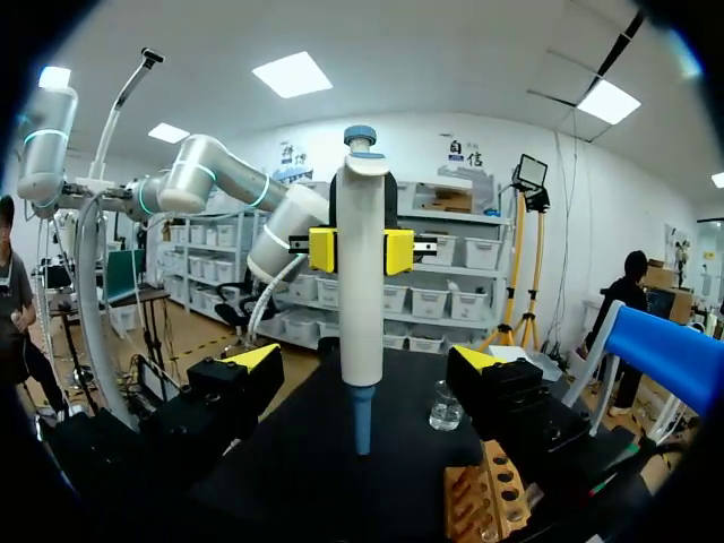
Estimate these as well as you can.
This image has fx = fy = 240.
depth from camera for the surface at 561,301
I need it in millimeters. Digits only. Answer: 1899
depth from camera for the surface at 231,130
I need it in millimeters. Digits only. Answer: 2690
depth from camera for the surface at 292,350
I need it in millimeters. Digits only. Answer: 2170
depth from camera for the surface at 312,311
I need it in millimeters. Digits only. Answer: 2351
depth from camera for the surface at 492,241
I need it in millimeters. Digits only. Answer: 1632
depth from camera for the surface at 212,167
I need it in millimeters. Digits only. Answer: 436
